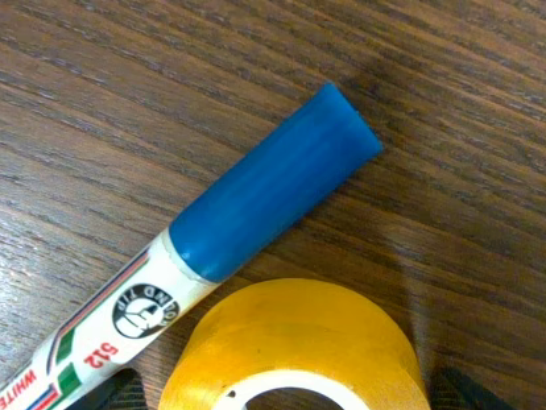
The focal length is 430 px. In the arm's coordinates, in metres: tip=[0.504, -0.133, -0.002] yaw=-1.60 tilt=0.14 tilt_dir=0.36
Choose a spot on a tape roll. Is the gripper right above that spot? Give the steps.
Tape roll: pixel (294, 334)
Where the gripper would land: (290, 377)
Error right in the picture ≈ 0.001 m
Error up in the picture ≈ 0.023 m
Picture right, in the arm's axes = (cos(yaw), sin(yaw)) = (cos(-1.60), sin(-1.60)) = (-0.029, -1.000)
Picture up, in the arm's axes = (-sin(yaw), cos(yaw)) = (1.000, -0.029)
Move = error right · picture right + error up · picture up = 0.001 · (-0.029, -1.000) + 0.023 · (1.000, -0.029) = (0.023, -0.002) m
New position = tip + move = (0.504, -0.133) + (0.023, -0.002) = (0.527, -0.135) m
Length of the move = √(0.023² + (-0.002)²) = 0.023 m
Lined up (within 0.02 m)? 0.023 ≥ 0.02, so no
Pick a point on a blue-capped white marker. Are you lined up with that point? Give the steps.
Blue-capped white marker: pixel (323, 143)
Where the gripper would land: (290, 377)
Error right in the picture ≈ 0.005 m
Error up in the picture ≈ 0.055 m
Picture right, in the arm's axes = (cos(yaw), sin(yaw)) = (cos(-1.60), sin(-1.60)) = (-0.029, -1.000)
Picture up, in the arm's axes = (-sin(yaw), cos(yaw)) = (1.000, -0.029)
Move = error right · picture right + error up · picture up = 0.005 · (-0.029, -1.000) + 0.055 · (1.000, -0.029) = (0.055, -0.007) m
New position = tip + move = (0.504, -0.133) + (0.055, -0.007) = (0.559, -0.140) m
Length of the move = √(0.055² + (-0.007)²) = 0.055 m
Lined up (within 0.02 m)? 0.055 ≥ 0.02, so no
